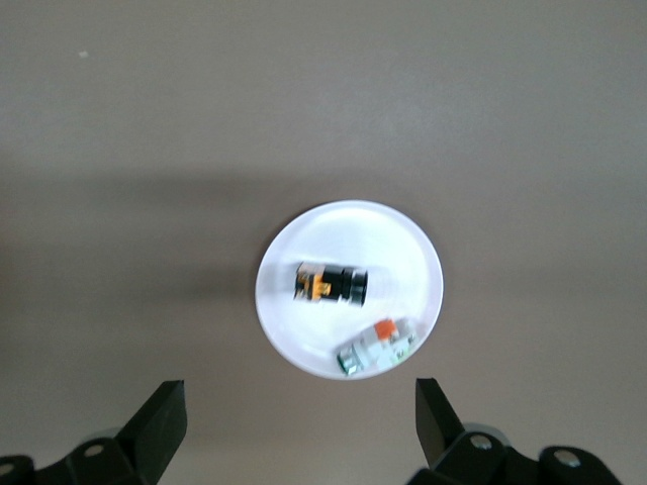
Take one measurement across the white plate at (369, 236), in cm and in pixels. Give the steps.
Physical span ≈ 18.5 cm
Edges: (256, 289), (442, 289)
Span in pixels = 442 − 256 = 186 px
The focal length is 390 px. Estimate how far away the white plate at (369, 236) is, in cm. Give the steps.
Depth = focal length × physical span / span in pixels = 390 × 18.5 / 186 = 38.8 cm
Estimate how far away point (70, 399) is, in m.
0.417
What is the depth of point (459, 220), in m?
0.391
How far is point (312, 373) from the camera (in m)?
0.424
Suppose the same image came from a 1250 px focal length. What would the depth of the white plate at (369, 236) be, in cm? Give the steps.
Depth = focal length × physical span / span in pixels = 1250 × 18.5 / 186 = 124.3 cm
